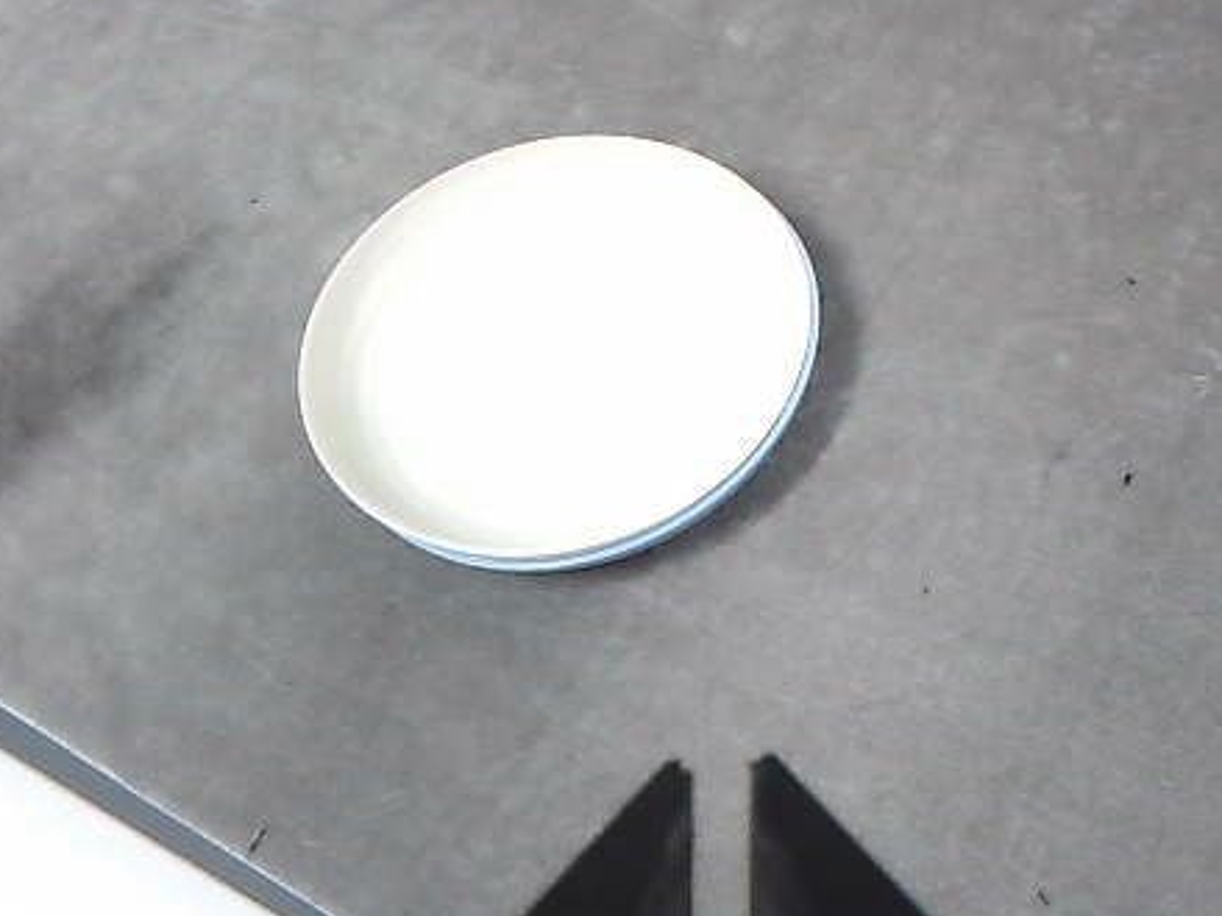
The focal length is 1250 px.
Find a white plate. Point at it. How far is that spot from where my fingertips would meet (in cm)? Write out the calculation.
Where the fingertips would meet: at (725, 801), depth ≈ 12.3 cm
White plate: at (558, 343), depth ≈ 51.0 cm
Forward = object depth − fingertip depth = 51.0 − 12.3 = 38.7 cm
Right of the fingertips ≈ -6.5 cm
Down from the fingertips ≈ -9.3 cm
Total distance = √(forward² + right² + down²) = √(38.7² + (-6.5)² + (-9.3)²) = 40.3 cm
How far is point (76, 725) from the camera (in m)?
0.481
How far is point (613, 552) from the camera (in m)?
0.442
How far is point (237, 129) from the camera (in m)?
0.641
